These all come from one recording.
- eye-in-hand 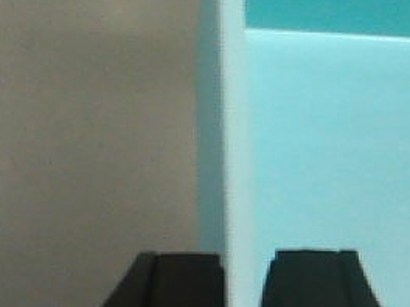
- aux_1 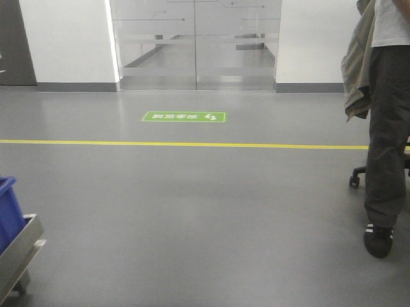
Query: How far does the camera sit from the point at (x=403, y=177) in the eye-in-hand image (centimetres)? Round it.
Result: ~22 cm
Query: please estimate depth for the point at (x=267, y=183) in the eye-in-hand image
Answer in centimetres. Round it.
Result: ~23 cm
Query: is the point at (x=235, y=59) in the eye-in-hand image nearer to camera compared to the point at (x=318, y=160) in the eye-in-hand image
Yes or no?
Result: Yes
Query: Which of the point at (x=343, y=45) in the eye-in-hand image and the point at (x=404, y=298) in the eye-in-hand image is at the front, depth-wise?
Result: The point at (x=404, y=298) in the eye-in-hand image
